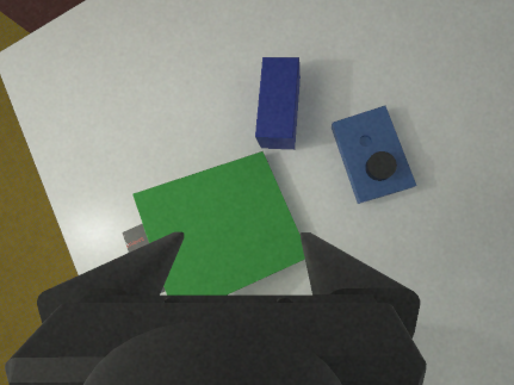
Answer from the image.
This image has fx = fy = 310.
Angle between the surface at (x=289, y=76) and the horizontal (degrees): 0
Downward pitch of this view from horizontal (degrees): 78
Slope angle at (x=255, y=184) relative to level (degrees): 20
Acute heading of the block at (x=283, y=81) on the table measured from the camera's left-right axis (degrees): 85
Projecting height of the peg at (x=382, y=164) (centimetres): 1.2
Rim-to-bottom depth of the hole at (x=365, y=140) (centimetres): 0.5
